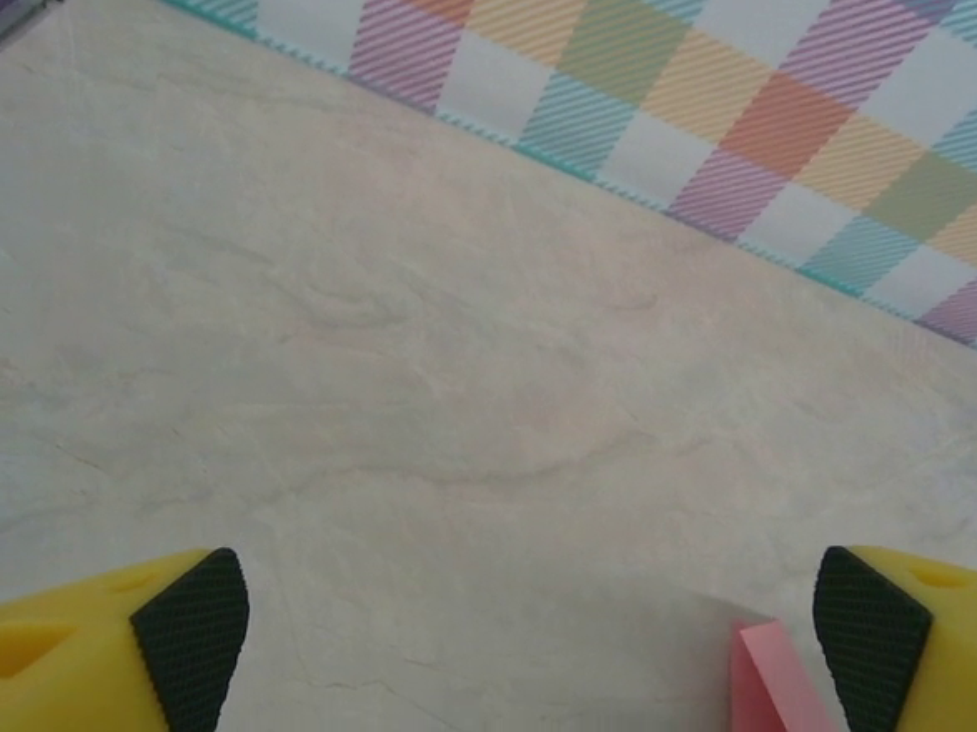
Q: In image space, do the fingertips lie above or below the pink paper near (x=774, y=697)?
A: Above
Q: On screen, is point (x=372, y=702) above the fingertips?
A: No
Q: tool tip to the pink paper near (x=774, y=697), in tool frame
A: Right by 150 millimeters, then down by 291 millimeters, then forward by 183 millimeters
